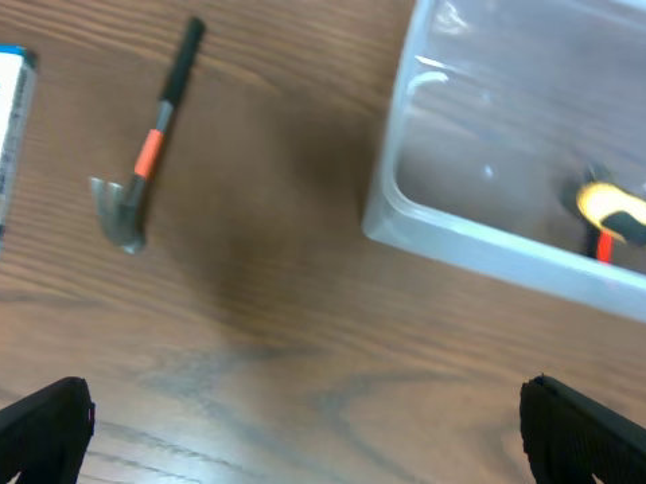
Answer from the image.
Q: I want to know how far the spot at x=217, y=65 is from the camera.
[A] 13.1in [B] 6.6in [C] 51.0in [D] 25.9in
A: A
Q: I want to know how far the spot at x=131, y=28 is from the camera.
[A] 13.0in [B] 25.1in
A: A
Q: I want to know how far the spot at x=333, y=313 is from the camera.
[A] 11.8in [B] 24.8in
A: A
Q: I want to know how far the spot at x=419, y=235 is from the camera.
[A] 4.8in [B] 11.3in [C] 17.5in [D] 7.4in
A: B
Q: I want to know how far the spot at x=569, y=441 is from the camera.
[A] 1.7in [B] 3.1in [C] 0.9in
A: B
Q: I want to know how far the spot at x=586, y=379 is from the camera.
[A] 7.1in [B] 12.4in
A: B
